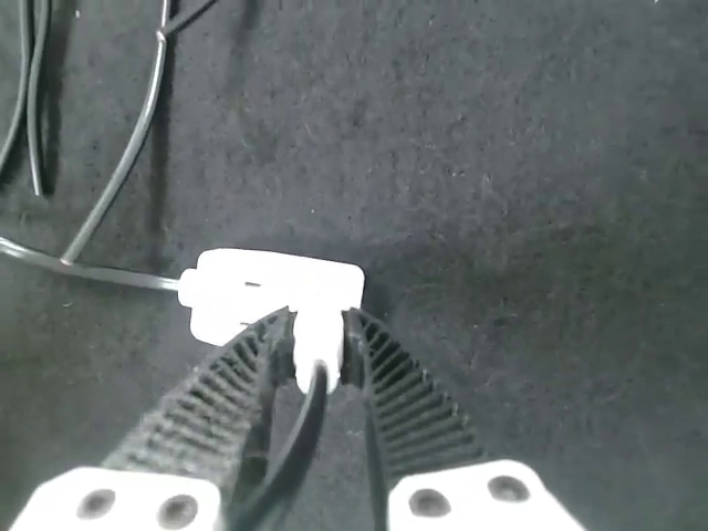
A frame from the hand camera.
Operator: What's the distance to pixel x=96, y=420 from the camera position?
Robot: Approximately 17.8cm
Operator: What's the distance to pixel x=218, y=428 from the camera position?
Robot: Approximately 8.9cm
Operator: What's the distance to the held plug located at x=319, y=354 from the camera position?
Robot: Approximately 11.9cm
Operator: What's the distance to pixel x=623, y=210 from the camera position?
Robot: Approximately 14.2cm
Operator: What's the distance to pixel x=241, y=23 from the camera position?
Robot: Approximately 15.9cm
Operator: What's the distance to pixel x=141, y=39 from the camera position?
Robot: Approximately 16.6cm
